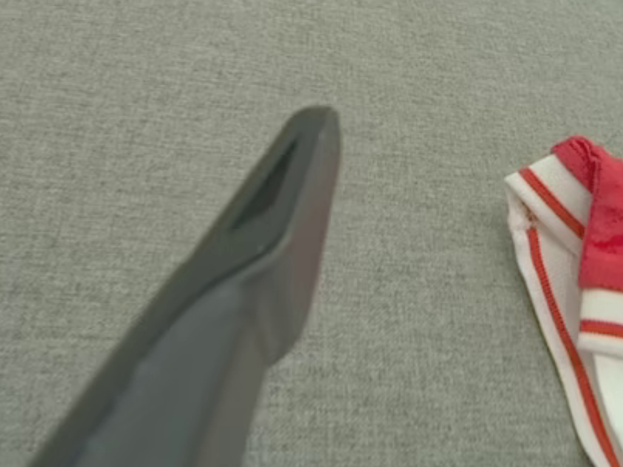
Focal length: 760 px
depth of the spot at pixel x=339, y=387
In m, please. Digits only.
0.197
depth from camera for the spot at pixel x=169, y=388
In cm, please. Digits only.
7.3
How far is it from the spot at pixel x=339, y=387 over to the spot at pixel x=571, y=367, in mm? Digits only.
64
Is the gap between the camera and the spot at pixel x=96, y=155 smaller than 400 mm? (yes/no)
Yes
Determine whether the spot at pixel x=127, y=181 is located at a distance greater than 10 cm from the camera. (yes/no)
Yes
